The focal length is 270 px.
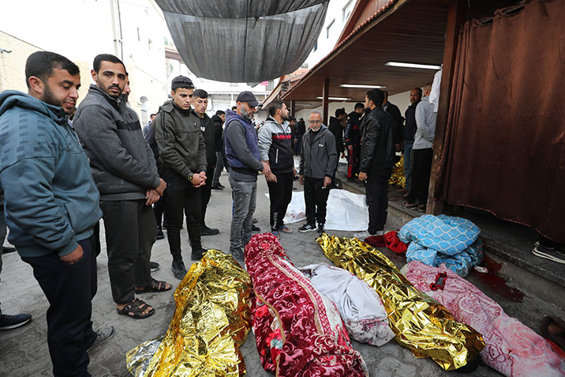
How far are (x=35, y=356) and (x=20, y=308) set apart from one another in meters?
0.84

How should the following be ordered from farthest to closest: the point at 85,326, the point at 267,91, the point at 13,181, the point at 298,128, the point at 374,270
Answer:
the point at 267,91 → the point at 298,128 → the point at 374,270 → the point at 85,326 → the point at 13,181

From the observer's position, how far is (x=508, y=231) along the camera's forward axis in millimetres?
3430

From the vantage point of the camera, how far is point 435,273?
105 inches

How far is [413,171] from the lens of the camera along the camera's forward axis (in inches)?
190

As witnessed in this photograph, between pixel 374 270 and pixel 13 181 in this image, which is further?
pixel 374 270

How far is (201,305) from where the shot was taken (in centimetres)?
211

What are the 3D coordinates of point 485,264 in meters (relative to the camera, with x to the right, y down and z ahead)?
(2.37, 0.88, 3.16)

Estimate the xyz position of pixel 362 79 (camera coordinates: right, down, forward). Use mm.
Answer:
(2347, -3192, 7954)

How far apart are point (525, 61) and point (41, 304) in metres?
5.15

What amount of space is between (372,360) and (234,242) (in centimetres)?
211

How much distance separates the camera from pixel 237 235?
352cm

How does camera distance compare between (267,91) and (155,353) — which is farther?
(267,91)

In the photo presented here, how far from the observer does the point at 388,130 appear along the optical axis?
13.1 feet

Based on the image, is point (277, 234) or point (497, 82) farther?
point (277, 234)

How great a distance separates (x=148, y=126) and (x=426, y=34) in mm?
4786

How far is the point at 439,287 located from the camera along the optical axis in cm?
246

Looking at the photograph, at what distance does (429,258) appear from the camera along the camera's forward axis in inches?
118

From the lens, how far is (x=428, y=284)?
8.35 feet

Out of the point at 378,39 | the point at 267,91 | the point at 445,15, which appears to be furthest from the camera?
the point at 267,91

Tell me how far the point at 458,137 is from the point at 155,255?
416 cm

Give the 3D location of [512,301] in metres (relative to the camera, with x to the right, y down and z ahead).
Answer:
(2.20, 1.08, 2.59)

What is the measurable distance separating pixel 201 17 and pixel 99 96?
14.5ft
